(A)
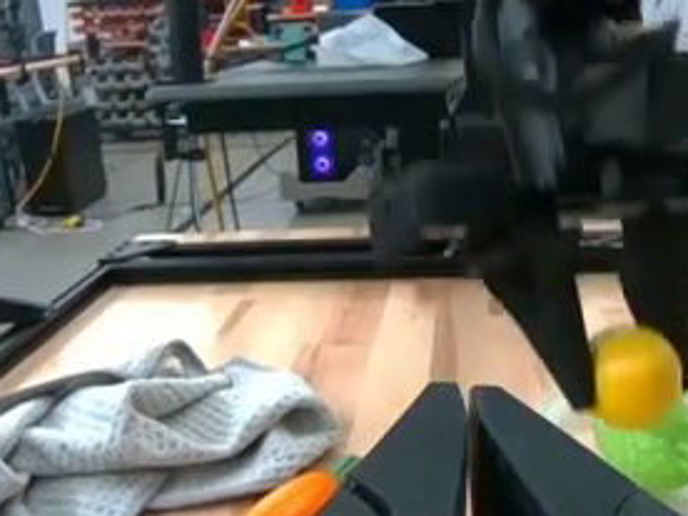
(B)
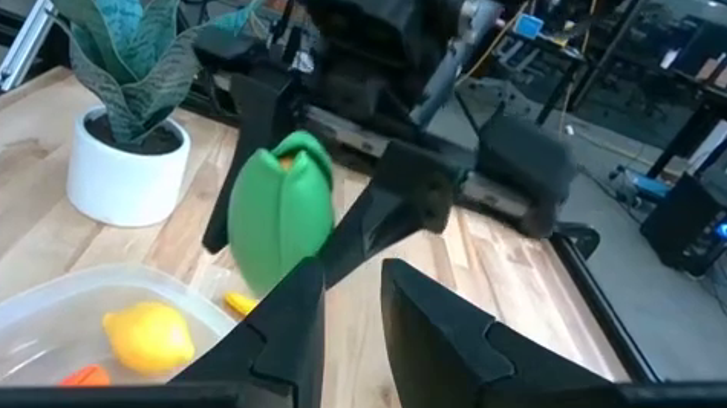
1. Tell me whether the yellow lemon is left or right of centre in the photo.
left
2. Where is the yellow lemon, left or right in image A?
right
